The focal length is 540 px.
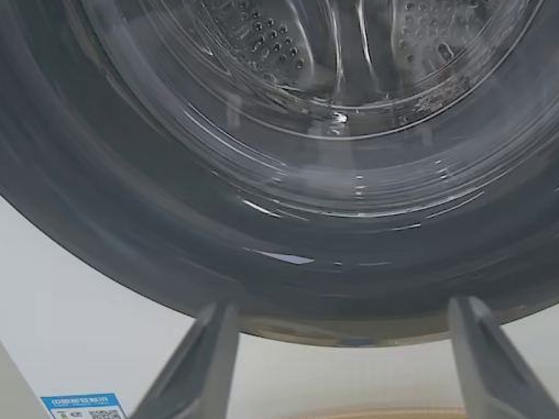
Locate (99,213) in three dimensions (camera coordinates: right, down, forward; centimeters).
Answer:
(-11.0, 0.4, 34.3)

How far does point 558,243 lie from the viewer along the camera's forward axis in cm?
31.8

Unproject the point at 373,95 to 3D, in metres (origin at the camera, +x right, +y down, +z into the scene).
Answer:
(0.065, -0.078, 0.375)

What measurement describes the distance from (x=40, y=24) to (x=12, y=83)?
0.04 meters

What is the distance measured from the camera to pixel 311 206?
359mm

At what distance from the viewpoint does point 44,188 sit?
1.095 ft

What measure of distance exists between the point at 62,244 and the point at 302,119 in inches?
6.96

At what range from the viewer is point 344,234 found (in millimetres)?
347

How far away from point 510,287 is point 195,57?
25.1 centimetres

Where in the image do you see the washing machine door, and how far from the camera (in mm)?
[343, 54], 367 mm

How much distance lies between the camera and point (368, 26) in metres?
0.36

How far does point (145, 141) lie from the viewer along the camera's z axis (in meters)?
0.34

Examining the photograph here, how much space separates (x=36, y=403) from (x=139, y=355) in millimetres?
289

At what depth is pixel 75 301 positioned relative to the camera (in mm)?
416

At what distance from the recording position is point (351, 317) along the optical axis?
357 millimetres
